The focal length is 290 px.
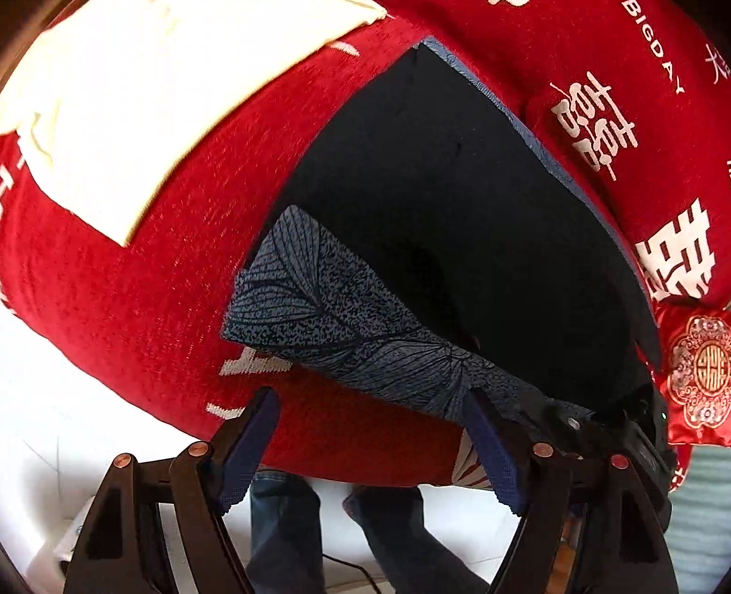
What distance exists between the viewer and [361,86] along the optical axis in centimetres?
19.3

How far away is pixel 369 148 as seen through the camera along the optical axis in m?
0.19

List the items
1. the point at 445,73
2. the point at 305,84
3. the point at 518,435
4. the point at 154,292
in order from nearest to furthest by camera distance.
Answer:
1. the point at 518,435
2. the point at 154,292
3. the point at 305,84
4. the point at 445,73

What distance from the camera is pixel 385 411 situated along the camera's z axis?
18.2 cm

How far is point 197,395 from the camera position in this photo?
5.72 inches

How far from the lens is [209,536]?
4.0 cm

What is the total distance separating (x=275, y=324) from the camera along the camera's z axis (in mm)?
109

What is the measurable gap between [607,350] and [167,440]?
89.2cm

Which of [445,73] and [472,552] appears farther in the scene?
[472,552]

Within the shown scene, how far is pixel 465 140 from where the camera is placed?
0.22 m

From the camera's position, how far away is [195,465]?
61 mm

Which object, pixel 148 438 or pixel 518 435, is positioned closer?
pixel 518 435

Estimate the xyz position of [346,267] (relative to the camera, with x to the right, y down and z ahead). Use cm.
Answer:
(-0.8, -1.2, 11.9)

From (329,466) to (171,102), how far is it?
277 millimetres

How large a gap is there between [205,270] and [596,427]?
0.28m

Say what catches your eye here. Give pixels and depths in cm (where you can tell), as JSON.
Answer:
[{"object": "red embroidered cushion", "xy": [704, 374]}, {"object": "red sofa cover", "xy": [133, 293], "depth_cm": 12.9}, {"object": "cream cloth", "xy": [156, 87]}]

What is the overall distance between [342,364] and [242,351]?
69mm

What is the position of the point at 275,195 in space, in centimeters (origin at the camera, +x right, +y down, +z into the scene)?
(-5.5, -6.3, 16.6)
